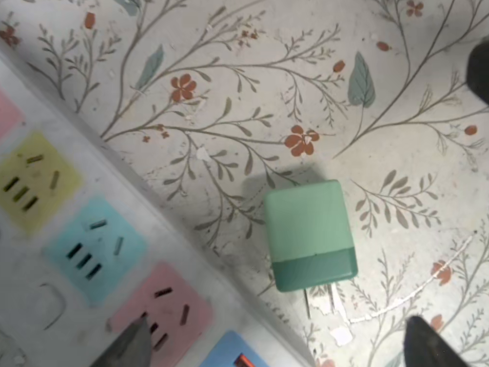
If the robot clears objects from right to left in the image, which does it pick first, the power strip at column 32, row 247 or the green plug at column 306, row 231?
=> The green plug.
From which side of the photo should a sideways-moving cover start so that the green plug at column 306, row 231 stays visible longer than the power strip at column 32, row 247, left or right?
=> Left.
